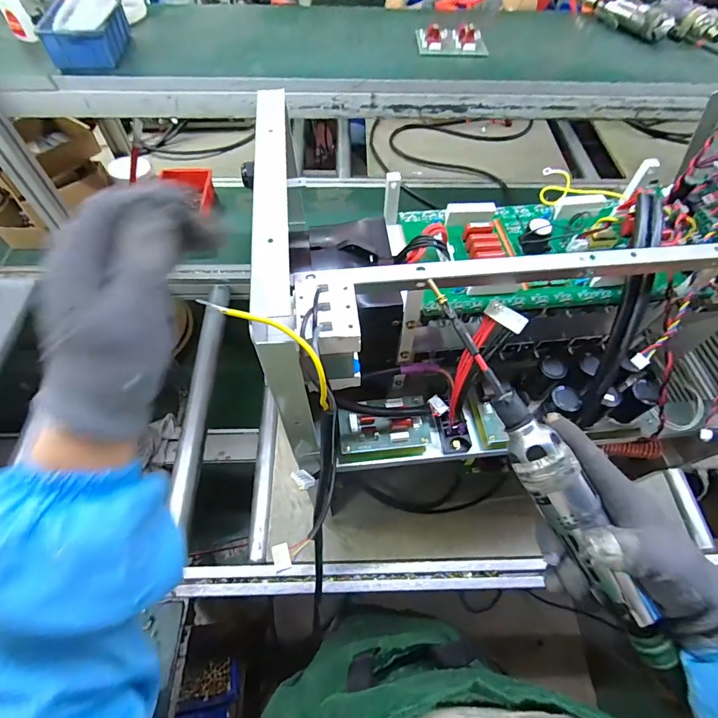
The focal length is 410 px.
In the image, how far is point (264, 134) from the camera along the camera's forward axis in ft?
1.126

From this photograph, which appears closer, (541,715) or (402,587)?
(541,715)

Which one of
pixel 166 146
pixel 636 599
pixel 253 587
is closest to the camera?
pixel 636 599

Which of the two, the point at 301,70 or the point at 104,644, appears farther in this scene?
the point at 301,70

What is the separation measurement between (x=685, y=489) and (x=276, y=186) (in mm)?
836

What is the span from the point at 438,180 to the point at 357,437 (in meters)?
0.926

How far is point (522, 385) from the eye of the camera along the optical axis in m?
0.454

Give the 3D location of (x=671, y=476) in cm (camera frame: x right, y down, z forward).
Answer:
(55.3, 20.7, 71.7)

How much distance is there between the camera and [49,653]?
0.640ft

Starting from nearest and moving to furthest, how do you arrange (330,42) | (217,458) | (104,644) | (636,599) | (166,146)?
1. (104,644)
2. (636,599)
3. (330,42)
4. (217,458)
5. (166,146)

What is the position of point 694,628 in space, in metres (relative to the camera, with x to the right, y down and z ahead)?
(0.227, 0.182, 0.274)

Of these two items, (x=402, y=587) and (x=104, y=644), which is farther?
(x=402, y=587)

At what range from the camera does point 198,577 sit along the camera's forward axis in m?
0.626

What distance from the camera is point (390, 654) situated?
44.3 centimetres

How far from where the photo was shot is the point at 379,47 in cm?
68.8

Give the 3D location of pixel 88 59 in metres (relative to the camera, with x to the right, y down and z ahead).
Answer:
(-0.419, -0.464, 0.627)

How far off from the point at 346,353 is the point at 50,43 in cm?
71.4

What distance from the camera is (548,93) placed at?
0.651 m

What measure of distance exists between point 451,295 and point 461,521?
48.5cm

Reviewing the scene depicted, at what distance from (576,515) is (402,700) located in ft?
0.545

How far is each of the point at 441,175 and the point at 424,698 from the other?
46.56 inches

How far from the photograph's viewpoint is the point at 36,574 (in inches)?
7.38

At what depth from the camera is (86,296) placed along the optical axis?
202mm
